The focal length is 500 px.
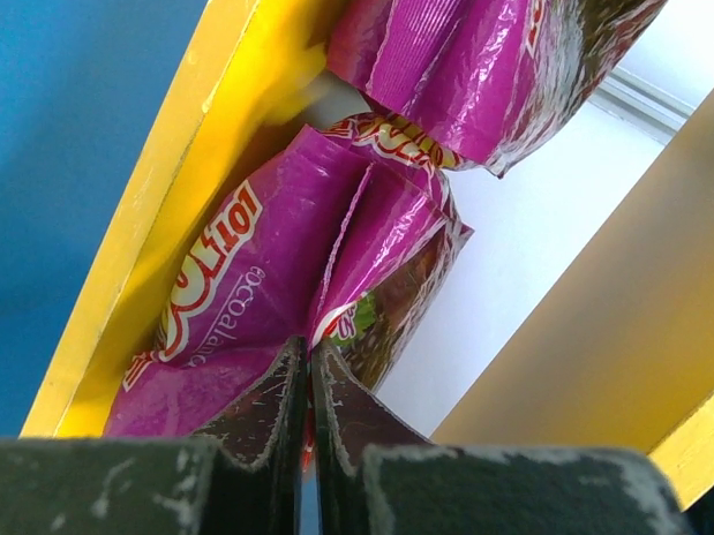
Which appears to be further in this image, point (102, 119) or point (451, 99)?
point (102, 119)

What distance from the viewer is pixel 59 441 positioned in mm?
32

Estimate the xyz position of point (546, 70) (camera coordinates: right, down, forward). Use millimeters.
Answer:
(50, -52, 135)

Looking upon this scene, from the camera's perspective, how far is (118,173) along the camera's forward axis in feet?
0.993

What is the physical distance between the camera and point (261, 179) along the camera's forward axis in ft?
0.426

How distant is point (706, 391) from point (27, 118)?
273 mm

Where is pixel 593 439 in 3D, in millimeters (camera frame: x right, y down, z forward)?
(58, 42, 125)

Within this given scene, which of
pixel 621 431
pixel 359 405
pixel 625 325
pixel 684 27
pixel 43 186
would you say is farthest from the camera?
pixel 684 27

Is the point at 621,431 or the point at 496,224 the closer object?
the point at 621,431

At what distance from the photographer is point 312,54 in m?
0.141

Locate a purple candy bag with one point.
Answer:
(261, 271)

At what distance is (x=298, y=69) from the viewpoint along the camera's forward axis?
5.48 inches

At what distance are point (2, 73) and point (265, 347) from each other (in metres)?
0.181

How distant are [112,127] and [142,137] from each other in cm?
2.8

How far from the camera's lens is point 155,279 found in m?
0.139

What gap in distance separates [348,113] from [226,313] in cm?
7.5

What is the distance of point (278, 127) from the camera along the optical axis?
5.87 inches

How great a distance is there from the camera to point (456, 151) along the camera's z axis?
4.88 inches
